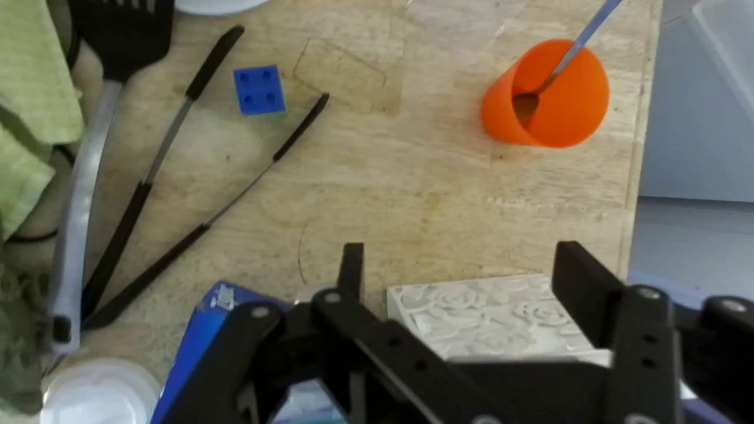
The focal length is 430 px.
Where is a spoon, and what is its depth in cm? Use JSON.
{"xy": [580, 45], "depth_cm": 29.5}
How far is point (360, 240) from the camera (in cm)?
37.5
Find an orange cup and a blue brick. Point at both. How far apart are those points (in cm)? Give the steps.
Orange cup: at (574, 112), depth ≈ 33.6 cm
Blue brick: at (259, 89), depth ≈ 31.5 cm
Offset across the image ≈ 23.9 cm
Depth offset = 33.6 - 31.5 = 2.1 cm
Total distance = √(offset across the image² + depth offset²) = √(23.9² + 2.1²) = 24.0 cm
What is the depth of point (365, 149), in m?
0.369
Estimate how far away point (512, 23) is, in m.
0.380
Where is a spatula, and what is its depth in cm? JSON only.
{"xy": [88, 176], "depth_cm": 32.0}
